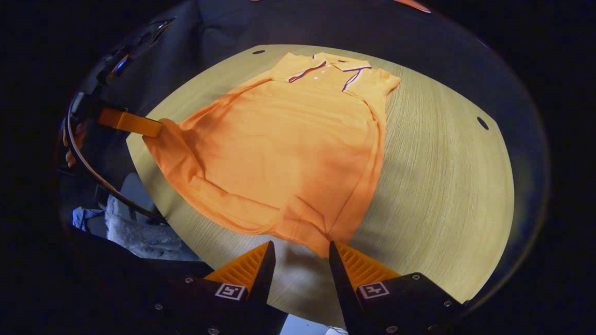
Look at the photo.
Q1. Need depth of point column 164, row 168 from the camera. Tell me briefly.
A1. Point column 164, row 168 has a depth from the camera of 7.3 inches.

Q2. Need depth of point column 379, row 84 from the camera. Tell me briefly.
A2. Point column 379, row 84 has a depth from the camera of 11.1 inches.

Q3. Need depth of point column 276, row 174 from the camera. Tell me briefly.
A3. Point column 276, row 174 has a depth from the camera of 7.7 inches.

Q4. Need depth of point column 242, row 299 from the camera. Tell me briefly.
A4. Point column 242, row 299 has a depth from the camera of 2.0 inches.

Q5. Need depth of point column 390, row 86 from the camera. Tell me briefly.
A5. Point column 390, row 86 has a depth from the camera of 11.0 inches.

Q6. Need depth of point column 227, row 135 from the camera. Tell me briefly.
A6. Point column 227, row 135 has a depth from the camera of 9.4 inches.

